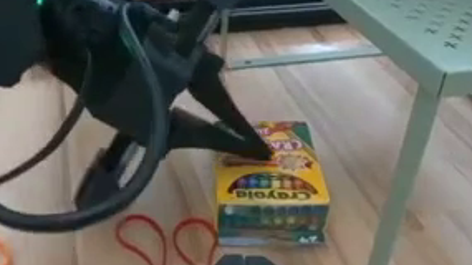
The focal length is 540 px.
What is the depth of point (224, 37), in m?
0.520
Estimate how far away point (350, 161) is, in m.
0.423
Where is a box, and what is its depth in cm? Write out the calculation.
Location: (274, 197)
Edges: (217, 185), (323, 181)
Apparent size = sqrt((323 - 217)^2 + (185 - 181)^2) = 106 px
Physical size: about 7.1 cm
Distance from the camera = focal length * physical size / apparent size = 540 * 7.1 / 106 = 36.2 cm
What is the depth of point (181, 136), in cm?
33.1
